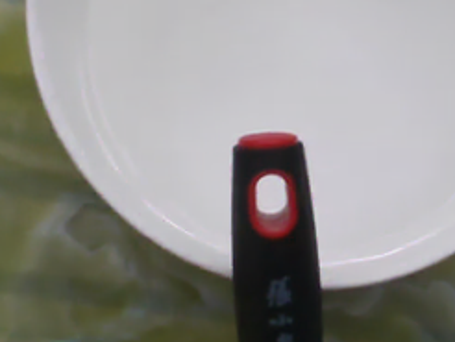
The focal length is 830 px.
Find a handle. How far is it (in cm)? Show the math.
Position in the image: (274, 239)
Endpoints: (236, 302), (321, 299)
Size in the image = sqrt((321 - 236)^2 + (302 - 299)^2) = 85 px
True size ≈ 2.5 cm
Depth = focal length * true size / size in the image = 830 * 2.5 / 85 = 24.4 cm
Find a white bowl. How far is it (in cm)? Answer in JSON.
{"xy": [356, 13], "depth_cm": 33.5}
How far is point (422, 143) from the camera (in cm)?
32.0
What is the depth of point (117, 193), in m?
0.265
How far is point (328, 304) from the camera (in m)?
0.347
